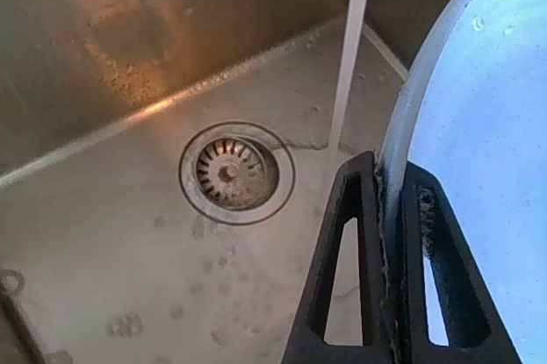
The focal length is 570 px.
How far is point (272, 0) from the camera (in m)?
0.598
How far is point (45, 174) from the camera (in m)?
0.575
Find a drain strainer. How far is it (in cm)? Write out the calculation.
Position in the image: (235, 164)
Edges: (179, 173), (294, 173)
Size in the image = 294 − 179 = 115 px
True size ≈ 12.0 cm
Depth = focal length × true size / size in the image = 570 × 12.0 / 115 = 59.5 cm
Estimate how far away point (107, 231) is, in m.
0.562
